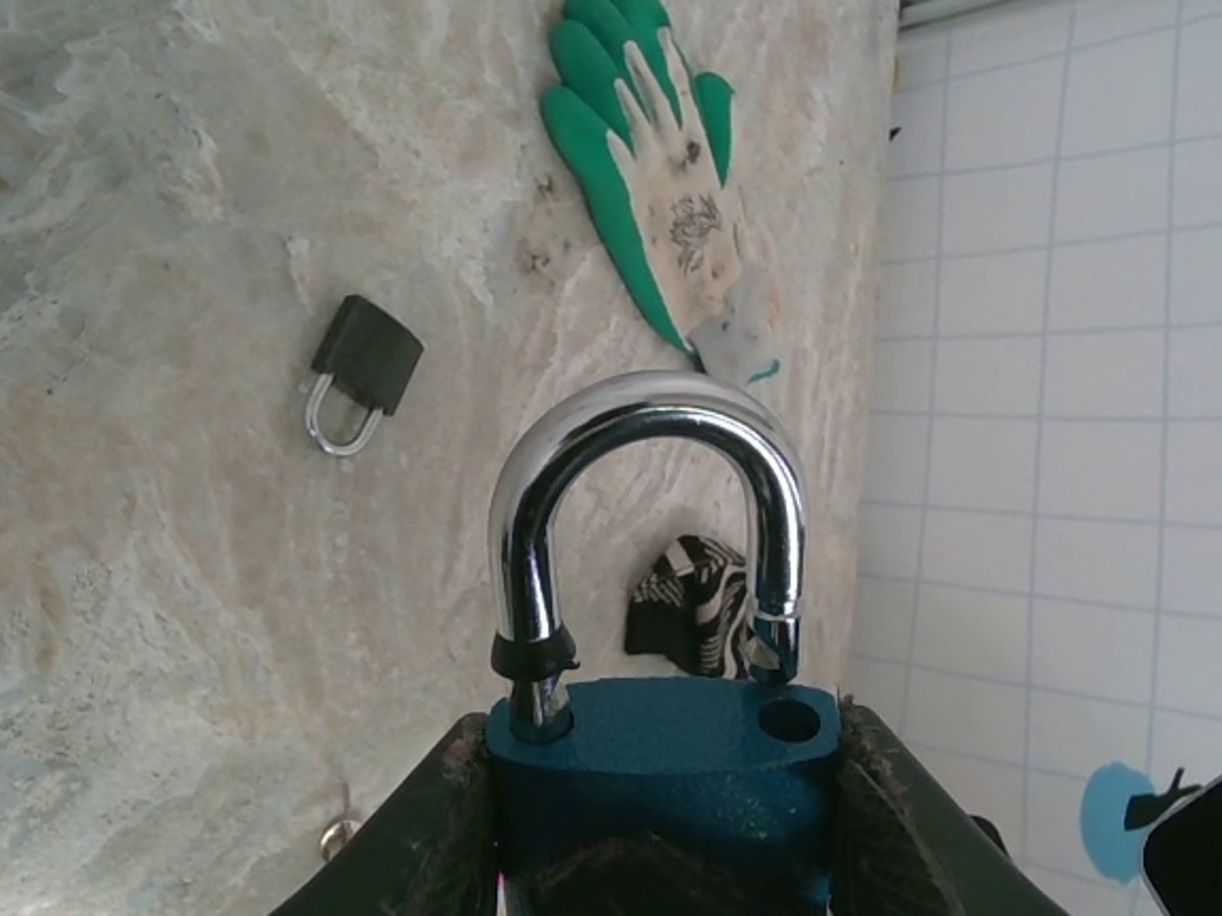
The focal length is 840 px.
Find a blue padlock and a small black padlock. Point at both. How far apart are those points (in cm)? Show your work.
Blue padlock: at (662, 753), depth ≈ 8.2 cm
Small black padlock: at (368, 366), depth ≈ 27.4 cm
Offset in the image plane ≈ 11.2 cm
Depth offset = 27.4 − 8.2 = 19.2 cm
Total distance = √(offset in the image plane² + depth offset²) = √(11.2² + 19.2²) = 22.2 cm
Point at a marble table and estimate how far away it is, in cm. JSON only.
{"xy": [143, 596], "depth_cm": 23.0}
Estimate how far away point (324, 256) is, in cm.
27.0
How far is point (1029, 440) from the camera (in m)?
0.668
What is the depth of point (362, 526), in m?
0.286
